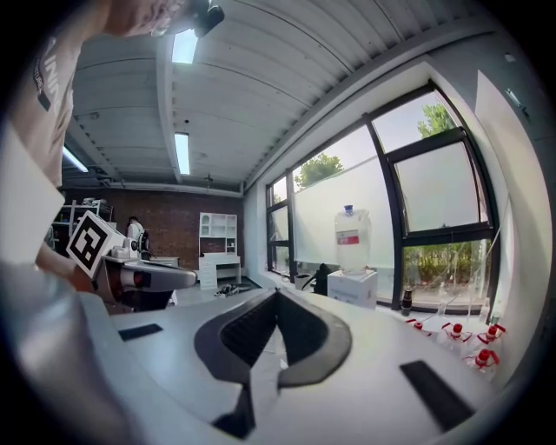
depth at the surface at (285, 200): 2.69 metres
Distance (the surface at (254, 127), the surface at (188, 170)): 1.57 metres
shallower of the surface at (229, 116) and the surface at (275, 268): the surface at (229, 116)
